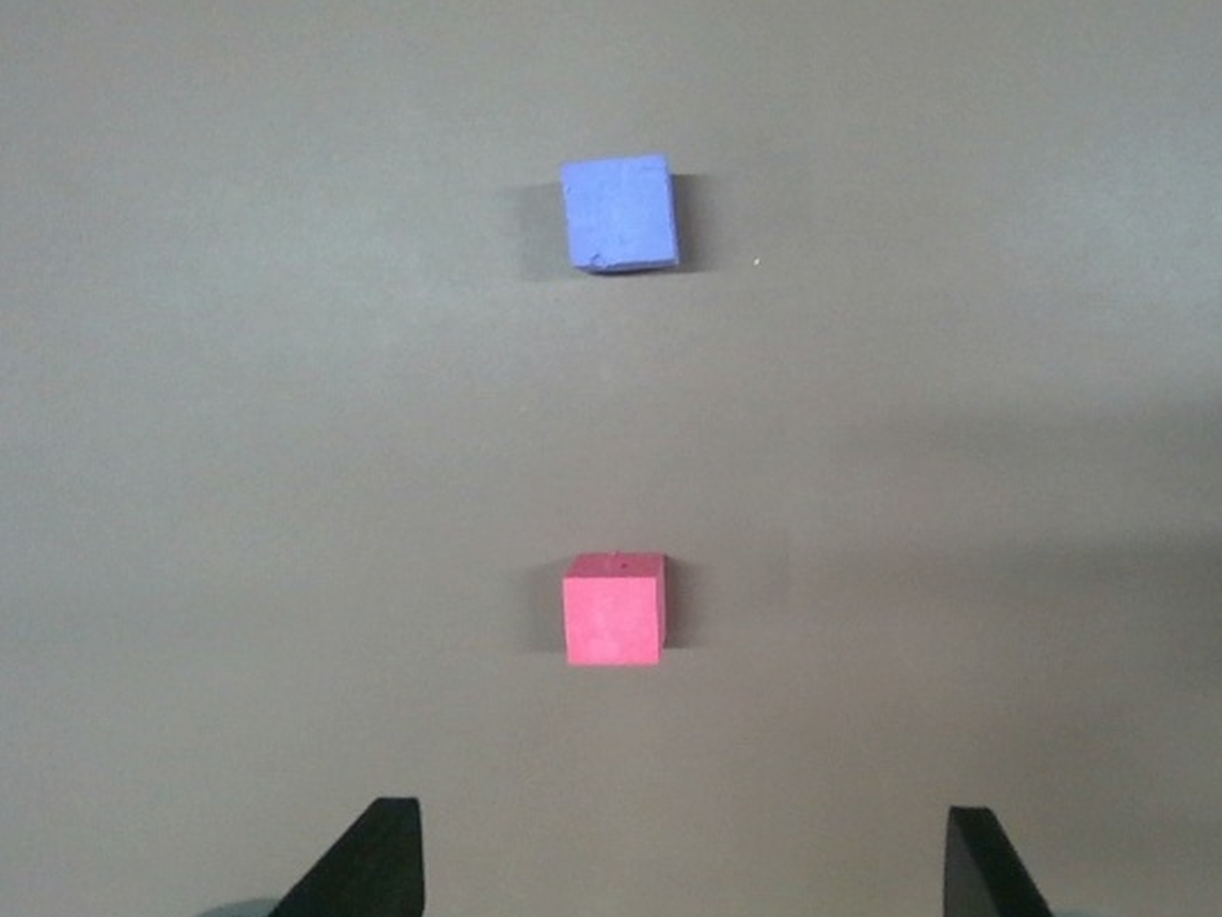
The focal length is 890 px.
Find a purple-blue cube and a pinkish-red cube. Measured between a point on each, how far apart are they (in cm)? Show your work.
Purple-blue cube: pixel (620, 212), depth ~ 51.7 cm
Pinkish-red cube: pixel (615, 608), depth ~ 56.8 cm
Offset across the image ~ 23.6 cm
Depth offset = 56.8 - 51.7 = 5.1 cm
Straight-line distance = sqrt(offset across the image**2 + depth offset**2) = sqrt(23.6**2 + 5.1**2) = 24.1 cm
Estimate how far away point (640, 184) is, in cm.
51.3
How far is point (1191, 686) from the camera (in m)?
0.647
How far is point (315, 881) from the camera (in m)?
0.123
